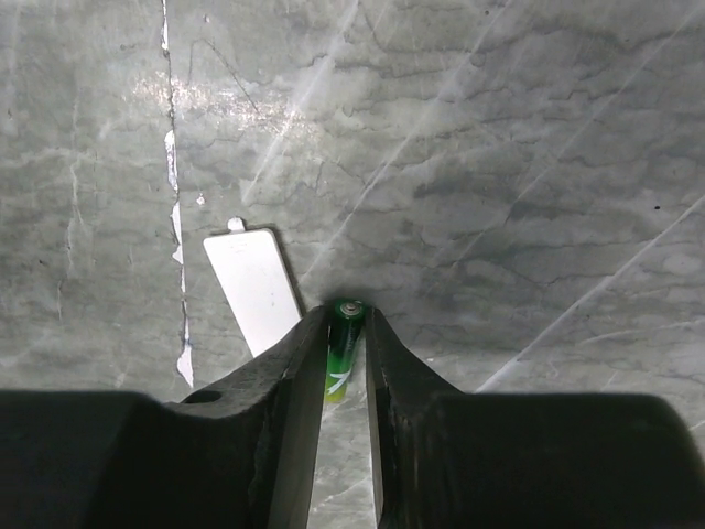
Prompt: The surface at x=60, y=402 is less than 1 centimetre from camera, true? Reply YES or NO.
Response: NO

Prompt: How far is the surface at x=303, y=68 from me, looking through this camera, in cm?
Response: 10.9 centimetres, roughly.

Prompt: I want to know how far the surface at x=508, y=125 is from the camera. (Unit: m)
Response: Roughly 0.111 metres from the viewpoint.

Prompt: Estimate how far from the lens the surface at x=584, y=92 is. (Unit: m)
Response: 0.104 metres from the camera.

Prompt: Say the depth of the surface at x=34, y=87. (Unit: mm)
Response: About 120 millimetres from the camera.

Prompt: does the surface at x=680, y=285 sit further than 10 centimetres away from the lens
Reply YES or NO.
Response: YES

